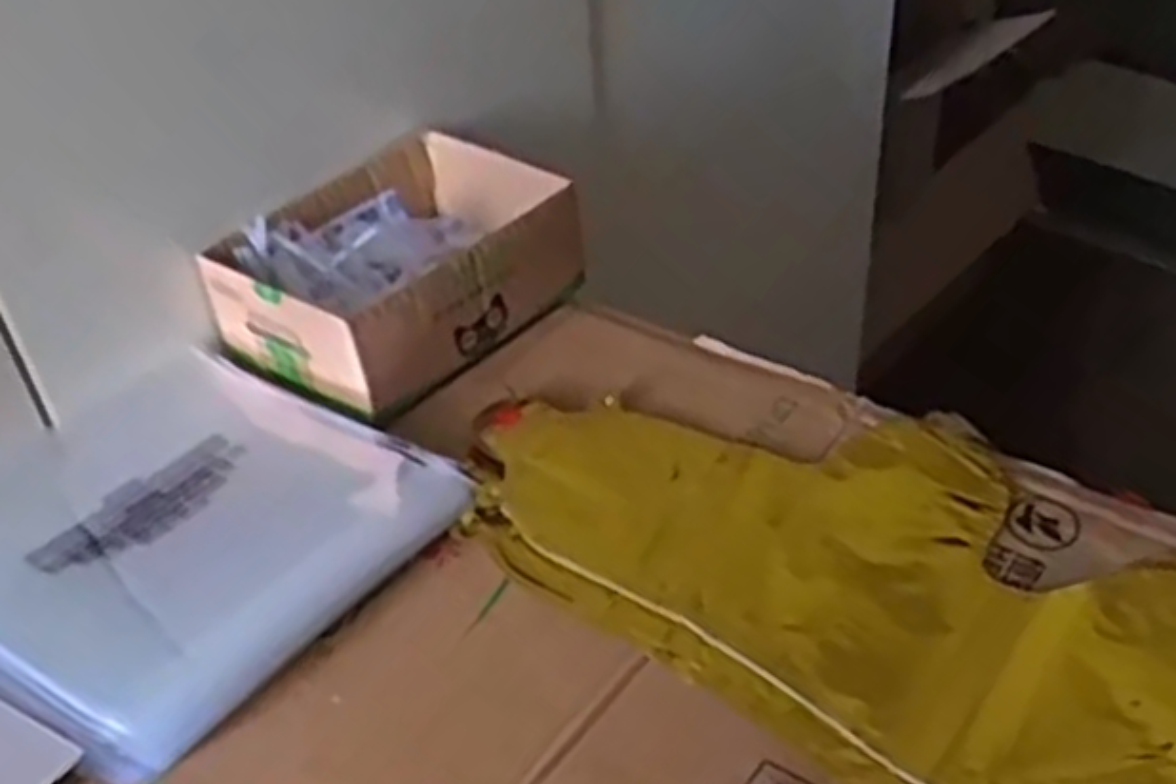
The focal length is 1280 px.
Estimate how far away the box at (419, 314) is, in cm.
74.9
